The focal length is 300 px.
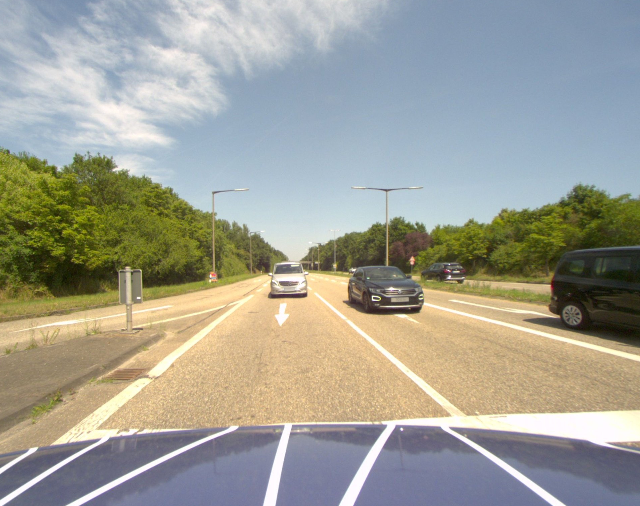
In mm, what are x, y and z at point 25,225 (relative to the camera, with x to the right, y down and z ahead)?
(-18817, -1761, 17654)

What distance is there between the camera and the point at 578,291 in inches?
285

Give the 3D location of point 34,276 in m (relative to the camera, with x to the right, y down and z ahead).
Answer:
(-16.08, 1.30, 15.44)

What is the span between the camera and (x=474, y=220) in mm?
65497

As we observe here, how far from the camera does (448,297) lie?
51.4 ft

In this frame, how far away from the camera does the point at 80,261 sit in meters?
16.0

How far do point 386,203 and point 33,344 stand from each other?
28.1 m

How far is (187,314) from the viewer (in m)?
10.8

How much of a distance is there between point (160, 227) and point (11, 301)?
431 inches

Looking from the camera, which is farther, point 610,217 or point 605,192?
point 605,192

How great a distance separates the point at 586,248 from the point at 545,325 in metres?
30.0

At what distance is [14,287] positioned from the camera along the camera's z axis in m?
14.4

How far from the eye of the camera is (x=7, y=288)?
14121 millimetres

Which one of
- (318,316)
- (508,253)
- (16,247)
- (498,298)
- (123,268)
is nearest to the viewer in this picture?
(318,316)

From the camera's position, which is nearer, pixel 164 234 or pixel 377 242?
pixel 164 234

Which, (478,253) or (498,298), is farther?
(478,253)

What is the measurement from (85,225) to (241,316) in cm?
1323

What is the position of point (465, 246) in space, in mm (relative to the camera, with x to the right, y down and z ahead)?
(20622, -835, 46914)

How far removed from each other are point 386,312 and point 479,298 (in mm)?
6370

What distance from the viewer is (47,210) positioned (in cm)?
1519

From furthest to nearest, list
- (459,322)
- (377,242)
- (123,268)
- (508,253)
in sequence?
(377,242), (508,253), (123,268), (459,322)

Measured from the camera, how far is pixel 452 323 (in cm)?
875

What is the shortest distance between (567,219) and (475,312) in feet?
114
